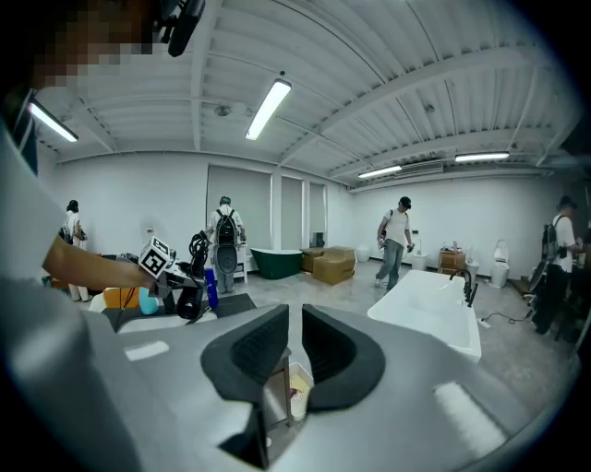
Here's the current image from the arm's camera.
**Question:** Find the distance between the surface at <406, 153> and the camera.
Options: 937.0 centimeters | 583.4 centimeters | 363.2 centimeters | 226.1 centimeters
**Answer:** 226.1 centimeters

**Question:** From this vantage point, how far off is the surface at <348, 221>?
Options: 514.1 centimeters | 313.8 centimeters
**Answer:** 514.1 centimeters

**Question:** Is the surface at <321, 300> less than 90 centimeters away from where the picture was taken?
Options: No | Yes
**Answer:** No

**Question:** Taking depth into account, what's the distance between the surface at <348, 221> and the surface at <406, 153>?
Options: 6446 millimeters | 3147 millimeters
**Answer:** 3147 millimeters

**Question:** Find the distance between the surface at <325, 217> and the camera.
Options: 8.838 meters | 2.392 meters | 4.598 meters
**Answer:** 4.598 meters

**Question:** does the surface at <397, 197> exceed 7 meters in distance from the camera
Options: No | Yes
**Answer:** No

